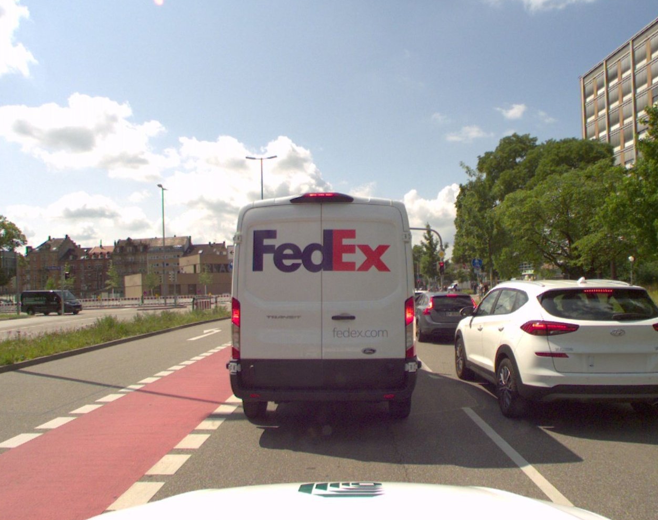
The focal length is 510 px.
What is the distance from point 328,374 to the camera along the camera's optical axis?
16.9 ft

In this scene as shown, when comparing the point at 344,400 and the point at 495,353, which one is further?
the point at 495,353

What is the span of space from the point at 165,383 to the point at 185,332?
10173 mm

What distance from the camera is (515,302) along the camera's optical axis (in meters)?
6.30

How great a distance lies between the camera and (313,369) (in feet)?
16.7

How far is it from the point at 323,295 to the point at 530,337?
92.5 inches

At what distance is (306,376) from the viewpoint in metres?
5.14

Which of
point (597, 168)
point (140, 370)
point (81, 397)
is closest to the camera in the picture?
point (81, 397)

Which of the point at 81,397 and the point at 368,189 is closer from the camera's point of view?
the point at 368,189

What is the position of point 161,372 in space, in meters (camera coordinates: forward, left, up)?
(9.58, 3.17, -2.12)

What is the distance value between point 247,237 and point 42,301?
45.4 metres

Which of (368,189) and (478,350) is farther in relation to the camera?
(478,350)

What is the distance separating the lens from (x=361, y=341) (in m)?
5.19

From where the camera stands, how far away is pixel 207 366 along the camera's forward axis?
33.9 feet

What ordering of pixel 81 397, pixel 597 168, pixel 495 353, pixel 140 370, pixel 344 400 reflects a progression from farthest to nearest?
pixel 597 168 > pixel 140 370 > pixel 81 397 > pixel 495 353 > pixel 344 400

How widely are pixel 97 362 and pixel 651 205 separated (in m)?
17.3

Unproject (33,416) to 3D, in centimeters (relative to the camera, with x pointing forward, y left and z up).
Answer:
(625, 366, -192)

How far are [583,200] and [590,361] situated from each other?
84.8 ft

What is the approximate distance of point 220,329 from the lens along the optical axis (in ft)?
64.5

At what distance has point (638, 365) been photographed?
5260mm

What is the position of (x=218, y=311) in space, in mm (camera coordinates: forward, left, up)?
(27660, 6025, -2819)

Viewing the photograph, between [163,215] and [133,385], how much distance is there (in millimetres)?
48286

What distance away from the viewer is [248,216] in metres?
5.52
